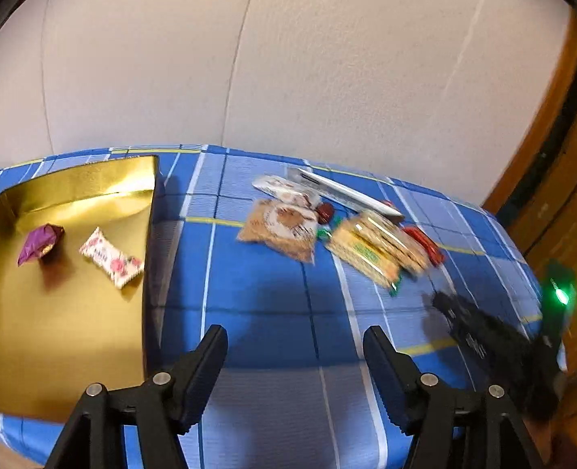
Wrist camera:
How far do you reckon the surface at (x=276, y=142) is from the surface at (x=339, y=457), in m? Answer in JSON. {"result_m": 0.466}
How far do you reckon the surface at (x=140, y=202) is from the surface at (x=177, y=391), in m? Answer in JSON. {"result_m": 0.269}
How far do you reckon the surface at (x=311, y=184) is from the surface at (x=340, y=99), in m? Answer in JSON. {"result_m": 0.198}
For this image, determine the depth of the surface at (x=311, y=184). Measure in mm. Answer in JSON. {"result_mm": 335}
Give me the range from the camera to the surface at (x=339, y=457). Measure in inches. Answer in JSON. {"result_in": 4.7}
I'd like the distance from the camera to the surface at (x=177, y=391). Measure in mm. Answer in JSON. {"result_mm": 60}
